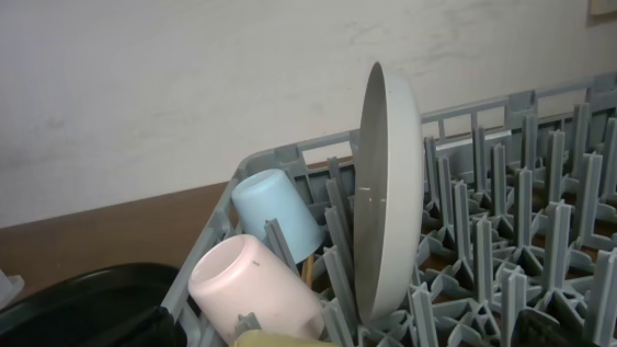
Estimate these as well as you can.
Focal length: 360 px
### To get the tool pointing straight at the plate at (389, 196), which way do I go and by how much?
2.3 cm to the right, 0.0 cm up.

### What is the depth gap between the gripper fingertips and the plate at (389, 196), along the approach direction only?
8.2 cm.

